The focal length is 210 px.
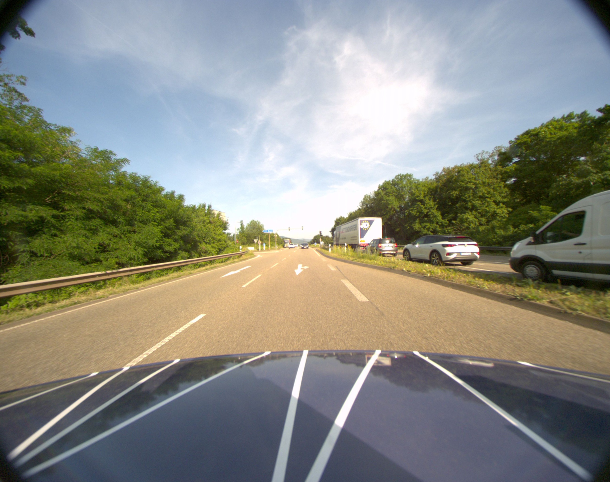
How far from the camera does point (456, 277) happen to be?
7.60 m

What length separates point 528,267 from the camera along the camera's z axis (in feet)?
20.7

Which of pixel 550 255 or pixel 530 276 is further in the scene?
pixel 530 276

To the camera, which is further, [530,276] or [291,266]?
[291,266]

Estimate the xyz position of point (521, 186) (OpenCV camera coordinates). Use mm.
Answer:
(37122, -9846, 36937)

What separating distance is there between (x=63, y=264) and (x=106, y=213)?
14.6ft

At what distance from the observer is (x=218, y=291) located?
25.1 ft

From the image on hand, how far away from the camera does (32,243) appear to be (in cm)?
932

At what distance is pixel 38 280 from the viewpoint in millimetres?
8655

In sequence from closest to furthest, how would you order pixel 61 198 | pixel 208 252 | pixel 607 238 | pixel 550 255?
1. pixel 607 238
2. pixel 550 255
3. pixel 61 198
4. pixel 208 252

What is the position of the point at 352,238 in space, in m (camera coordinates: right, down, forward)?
(5.69, -0.53, 26.16)

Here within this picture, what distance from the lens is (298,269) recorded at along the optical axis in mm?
13039

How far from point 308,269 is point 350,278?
4121 mm

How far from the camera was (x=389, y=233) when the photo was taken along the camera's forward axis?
166ft

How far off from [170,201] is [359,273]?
14916mm

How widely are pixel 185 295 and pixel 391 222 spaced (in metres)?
49.5

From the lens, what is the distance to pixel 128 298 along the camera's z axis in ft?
23.6

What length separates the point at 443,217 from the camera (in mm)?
36241

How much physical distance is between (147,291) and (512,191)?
47229 millimetres

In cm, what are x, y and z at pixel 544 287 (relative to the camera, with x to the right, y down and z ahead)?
(660, 121, 593)

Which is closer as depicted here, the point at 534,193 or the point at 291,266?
the point at 291,266

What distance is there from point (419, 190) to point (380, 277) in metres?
39.8

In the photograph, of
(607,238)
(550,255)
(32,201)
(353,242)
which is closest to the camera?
(607,238)
